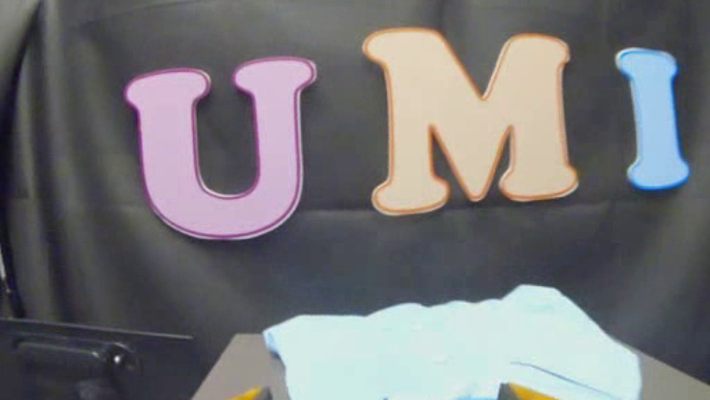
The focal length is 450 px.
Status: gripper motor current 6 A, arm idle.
Find the distance between the surface at (58,215) and the camera.
Answer:
0.602 metres
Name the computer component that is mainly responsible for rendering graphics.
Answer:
The GPU (graphics processing unit)
Which is the far one, the point at (72,377) or the surface at (128,206)?
Answer:
the surface at (128,206)
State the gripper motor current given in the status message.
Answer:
6 A
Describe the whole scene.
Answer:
A light blue piece of cloth lies on a dark surface in front of a black fabric backdrop. Large purple, tan and blue letters are mounted on the backdrop, and a black object sits at the lower left. Yellowish tips show at the bottom edge of the view.
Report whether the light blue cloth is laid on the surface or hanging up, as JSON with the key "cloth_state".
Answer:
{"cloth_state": "laid on the surface"}
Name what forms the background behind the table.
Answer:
A black fabric backdrop
